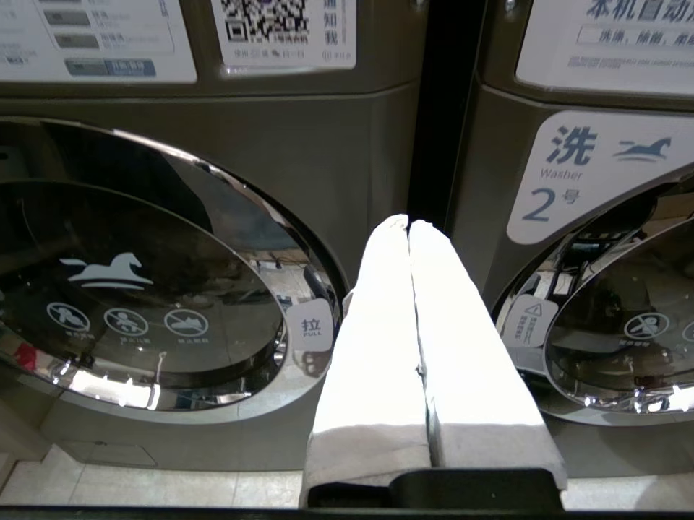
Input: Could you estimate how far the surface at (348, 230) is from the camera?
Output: 49.0 centimetres
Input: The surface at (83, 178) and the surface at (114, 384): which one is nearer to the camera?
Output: The surface at (83, 178)
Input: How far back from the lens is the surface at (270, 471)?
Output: 101.0 centimetres
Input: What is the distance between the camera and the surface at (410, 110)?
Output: 41.3 centimetres
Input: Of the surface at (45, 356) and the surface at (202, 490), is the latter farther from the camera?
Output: Yes
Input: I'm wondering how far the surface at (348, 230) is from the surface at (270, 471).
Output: 72.5 centimetres
